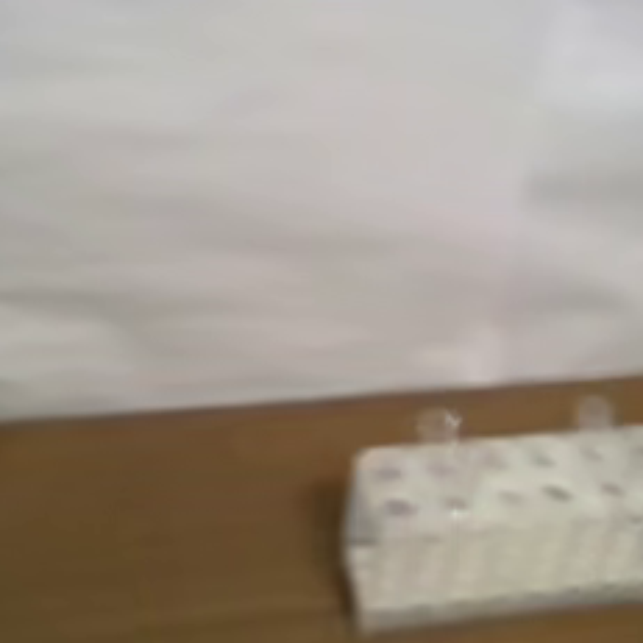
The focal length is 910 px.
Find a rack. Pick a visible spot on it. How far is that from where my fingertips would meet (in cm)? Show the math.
Where the fingertips would meet: pixel (294, 639), depth ≈ 9.6 cm
Rack: pixel (524, 530), depth ≈ 46.7 cm
Forward = object depth - fingertip depth = 46.7 - 9.6 = 37.1 cm
Right of the fingertips ≈ 12.0 cm
Down from the fingertips ≈ 8.0 cm
Distance = sqrt(forward^2 + right^2 + down^2) = sqrt(37.1^2 + 12.0^2 + 8.0^2) = 39.8 cm
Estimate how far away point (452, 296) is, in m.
0.608
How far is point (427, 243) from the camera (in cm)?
57.7
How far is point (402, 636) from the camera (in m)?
0.502
